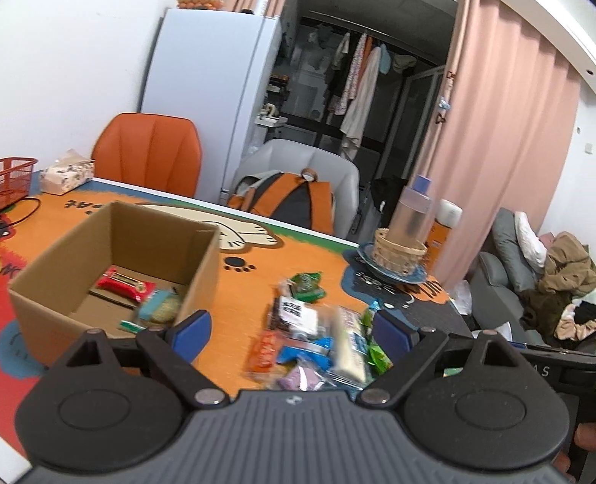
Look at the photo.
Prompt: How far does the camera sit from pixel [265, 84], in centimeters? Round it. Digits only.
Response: 136

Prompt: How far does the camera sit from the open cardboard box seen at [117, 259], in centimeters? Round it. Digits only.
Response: 34

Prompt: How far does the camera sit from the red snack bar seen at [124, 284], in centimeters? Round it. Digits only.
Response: 29

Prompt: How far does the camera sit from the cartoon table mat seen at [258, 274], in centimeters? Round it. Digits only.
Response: 45

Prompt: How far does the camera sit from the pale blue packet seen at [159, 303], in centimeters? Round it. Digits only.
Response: 28

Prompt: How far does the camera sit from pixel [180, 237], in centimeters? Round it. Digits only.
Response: 33

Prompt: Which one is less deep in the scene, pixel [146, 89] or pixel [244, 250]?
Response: pixel [244, 250]

